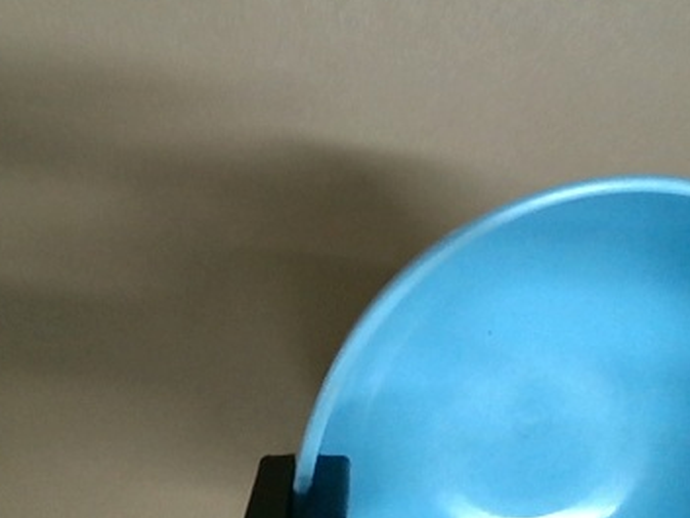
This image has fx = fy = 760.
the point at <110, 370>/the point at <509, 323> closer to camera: point at <509, 323>
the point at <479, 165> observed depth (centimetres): 28.2
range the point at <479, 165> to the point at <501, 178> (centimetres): 1.0
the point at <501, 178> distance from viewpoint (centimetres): 28.5
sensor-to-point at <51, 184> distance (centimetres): 25.9
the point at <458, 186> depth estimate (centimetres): 28.3
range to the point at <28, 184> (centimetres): 25.8
